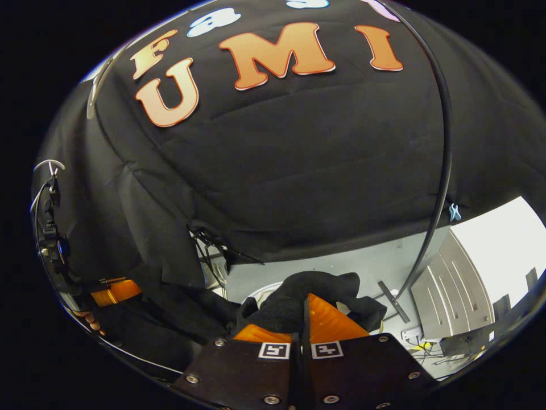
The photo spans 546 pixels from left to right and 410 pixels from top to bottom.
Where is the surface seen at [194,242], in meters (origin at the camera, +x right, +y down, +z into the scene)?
(-0.514, 0.267, 1.078)

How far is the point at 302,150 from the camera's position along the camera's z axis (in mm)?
728

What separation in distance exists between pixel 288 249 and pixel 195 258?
2.079ft

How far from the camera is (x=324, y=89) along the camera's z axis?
1.768ft

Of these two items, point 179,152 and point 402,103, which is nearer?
point 402,103

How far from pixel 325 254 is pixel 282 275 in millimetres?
344

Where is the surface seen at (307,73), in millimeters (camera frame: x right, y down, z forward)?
(105, -562, 497)

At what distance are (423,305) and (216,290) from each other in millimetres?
1299

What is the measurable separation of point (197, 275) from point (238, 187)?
0.704m

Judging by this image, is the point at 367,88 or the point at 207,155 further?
the point at 207,155

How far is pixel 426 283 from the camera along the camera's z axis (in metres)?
0.528

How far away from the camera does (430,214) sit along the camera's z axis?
36.51 inches

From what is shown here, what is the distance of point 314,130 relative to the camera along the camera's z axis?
2.172ft

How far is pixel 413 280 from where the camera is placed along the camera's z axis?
0.762 meters

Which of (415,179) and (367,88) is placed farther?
(415,179)

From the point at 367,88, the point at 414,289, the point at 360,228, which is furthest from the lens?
the point at 360,228

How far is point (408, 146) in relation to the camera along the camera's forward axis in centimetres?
65.1

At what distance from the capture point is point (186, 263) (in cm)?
97.9

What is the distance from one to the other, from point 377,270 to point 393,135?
3.018 feet

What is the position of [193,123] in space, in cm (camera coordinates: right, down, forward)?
(-35.4, -39.3, 65.0)

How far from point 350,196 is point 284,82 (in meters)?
0.692

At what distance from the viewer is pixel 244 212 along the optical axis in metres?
0.986

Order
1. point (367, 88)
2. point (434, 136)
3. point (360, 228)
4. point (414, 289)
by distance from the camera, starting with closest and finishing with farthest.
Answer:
1. point (367, 88)
2. point (434, 136)
3. point (414, 289)
4. point (360, 228)
